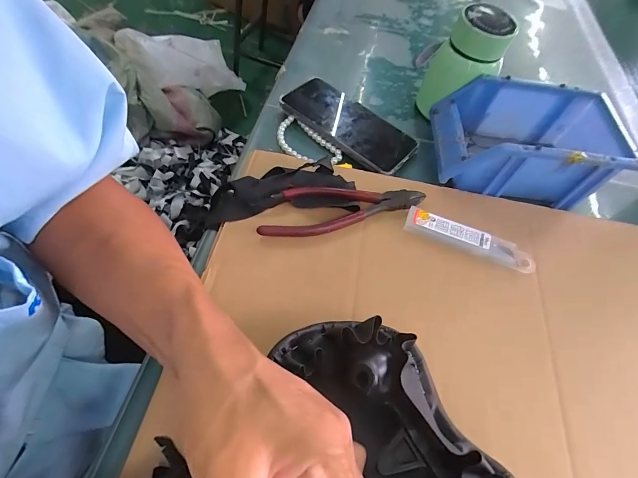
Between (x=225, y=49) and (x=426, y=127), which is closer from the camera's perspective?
(x=426, y=127)

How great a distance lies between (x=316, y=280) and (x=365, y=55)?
388 mm

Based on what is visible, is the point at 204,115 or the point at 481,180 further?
the point at 204,115

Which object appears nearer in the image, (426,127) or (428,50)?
(426,127)

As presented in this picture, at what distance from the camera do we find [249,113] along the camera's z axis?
1524 mm

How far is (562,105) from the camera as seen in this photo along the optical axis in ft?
1.302

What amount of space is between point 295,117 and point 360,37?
256 mm

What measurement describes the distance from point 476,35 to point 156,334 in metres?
0.417

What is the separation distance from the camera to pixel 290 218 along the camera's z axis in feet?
1.058

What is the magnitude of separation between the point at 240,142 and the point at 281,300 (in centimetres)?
130.3

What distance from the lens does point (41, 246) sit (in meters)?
0.230

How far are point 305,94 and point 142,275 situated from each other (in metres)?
0.312

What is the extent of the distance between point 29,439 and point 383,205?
0.375 metres

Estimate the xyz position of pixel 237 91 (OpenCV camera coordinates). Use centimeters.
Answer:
(-37.9, -68.3, 156.5)

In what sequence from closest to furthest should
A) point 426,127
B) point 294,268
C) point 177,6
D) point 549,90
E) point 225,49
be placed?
1. point 294,268
2. point 549,90
3. point 426,127
4. point 225,49
5. point 177,6

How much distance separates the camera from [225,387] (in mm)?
144

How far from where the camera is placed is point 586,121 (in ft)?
1.343

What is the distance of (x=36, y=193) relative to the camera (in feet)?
0.604

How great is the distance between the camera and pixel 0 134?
0.157 metres

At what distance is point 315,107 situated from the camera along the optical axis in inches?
16.02

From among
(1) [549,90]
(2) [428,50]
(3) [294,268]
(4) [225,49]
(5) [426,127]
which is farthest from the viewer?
(4) [225,49]

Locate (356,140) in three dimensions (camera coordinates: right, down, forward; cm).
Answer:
(4.3, -11.3, 38.7)

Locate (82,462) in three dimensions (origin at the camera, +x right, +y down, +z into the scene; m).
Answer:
(-0.231, 0.218, 0.329)
